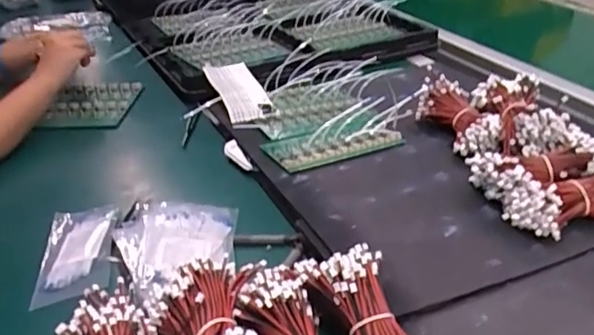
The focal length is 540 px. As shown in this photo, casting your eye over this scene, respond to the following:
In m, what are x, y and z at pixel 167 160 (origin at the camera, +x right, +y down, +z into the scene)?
(-0.187, -0.010, 0.779)

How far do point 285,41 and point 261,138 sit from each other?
0.384 metres

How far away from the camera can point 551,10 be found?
147.7 cm

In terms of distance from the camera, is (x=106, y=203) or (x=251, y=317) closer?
(x=251, y=317)

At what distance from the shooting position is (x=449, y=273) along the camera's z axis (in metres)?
0.532

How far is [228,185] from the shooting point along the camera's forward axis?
2.437 feet

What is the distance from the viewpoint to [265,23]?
1.081 m

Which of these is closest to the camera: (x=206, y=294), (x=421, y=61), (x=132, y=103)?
(x=206, y=294)

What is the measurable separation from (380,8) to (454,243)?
2.410 ft

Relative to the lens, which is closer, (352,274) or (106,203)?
(352,274)

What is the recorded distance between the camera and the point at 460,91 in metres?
0.826

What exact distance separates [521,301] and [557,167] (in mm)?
200

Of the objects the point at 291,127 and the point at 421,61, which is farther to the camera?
the point at 421,61

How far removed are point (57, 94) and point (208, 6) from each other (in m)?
0.431

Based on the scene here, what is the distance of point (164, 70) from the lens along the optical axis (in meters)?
0.971

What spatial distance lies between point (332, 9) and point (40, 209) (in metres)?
0.750

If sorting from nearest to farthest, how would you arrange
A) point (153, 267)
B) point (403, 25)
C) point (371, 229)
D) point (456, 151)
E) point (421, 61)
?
point (153, 267), point (371, 229), point (456, 151), point (421, 61), point (403, 25)

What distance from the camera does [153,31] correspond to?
1.127 metres

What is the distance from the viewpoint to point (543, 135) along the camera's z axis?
0.669m

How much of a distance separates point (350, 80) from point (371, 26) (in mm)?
375

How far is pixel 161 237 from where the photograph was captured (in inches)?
22.90

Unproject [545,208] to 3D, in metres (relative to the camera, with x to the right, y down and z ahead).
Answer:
(0.266, 0.044, 0.576)

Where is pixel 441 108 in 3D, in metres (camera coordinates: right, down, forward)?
(0.215, -0.088, 0.798)
